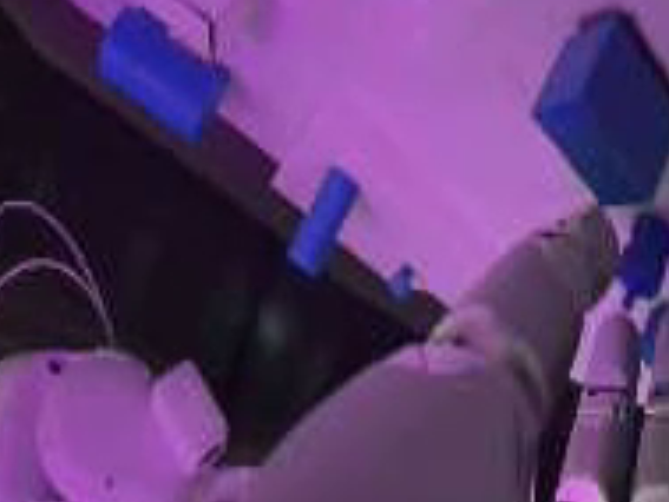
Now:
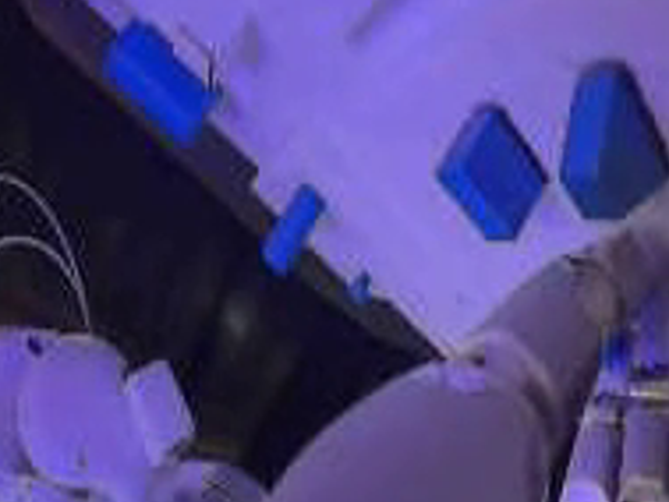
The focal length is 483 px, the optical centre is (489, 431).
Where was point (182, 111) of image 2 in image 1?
[187, 105]
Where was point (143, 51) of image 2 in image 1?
[136, 40]
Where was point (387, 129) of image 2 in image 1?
[440, 79]
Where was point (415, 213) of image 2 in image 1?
[474, 188]
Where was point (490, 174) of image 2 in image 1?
[620, 109]
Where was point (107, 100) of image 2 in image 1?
[120, 116]
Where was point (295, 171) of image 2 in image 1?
[322, 155]
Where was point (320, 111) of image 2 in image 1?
[349, 73]
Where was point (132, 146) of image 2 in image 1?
[149, 160]
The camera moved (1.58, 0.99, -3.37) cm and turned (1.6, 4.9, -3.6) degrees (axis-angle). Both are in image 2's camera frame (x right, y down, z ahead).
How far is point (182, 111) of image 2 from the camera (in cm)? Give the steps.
Same point in image 1: (187, 105)
Lens distortion: too large to triangulate
Estimated depth ≈ 19.8 cm
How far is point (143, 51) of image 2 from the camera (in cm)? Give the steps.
Same point in image 1: (136, 40)
Lens distortion: too large to triangulate
Estimated depth ≈ 17.4 cm
